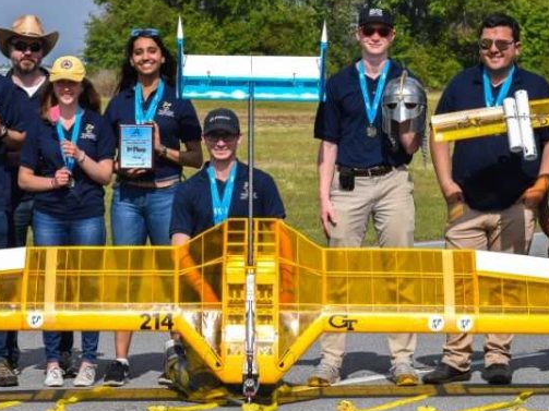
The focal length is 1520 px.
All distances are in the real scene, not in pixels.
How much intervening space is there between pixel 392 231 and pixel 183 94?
158cm

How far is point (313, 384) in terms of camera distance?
30.7ft

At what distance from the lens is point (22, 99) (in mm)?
9677

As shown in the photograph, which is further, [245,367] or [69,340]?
[69,340]

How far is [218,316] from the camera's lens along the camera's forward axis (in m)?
8.72

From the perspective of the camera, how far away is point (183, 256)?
8.97 meters

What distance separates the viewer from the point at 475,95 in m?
9.42

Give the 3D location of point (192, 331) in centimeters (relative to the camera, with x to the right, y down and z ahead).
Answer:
(-47, 72, 872)

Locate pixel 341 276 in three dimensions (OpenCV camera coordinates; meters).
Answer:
(0.39, 0.42, 8.99)

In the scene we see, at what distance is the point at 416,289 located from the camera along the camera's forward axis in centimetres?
897

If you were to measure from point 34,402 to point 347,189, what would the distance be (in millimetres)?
2363

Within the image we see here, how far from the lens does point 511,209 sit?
9.58 meters

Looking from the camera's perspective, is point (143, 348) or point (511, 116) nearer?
point (511, 116)

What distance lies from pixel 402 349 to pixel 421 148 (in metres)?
1.31

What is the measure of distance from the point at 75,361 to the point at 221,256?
71.5 inches

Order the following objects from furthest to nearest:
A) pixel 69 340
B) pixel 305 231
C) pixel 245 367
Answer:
pixel 305 231
pixel 69 340
pixel 245 367

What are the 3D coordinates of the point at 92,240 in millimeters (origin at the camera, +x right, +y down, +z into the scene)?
(-1167, 224, 9750)

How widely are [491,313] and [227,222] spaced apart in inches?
64.1

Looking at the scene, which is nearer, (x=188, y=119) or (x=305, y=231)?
(x=188, y=119)

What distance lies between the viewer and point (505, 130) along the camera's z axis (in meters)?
9.12

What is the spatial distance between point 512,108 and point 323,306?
1.61m

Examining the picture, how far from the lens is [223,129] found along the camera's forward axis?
29.4ft

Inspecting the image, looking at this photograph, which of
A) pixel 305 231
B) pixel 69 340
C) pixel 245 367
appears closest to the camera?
pixel 245 367
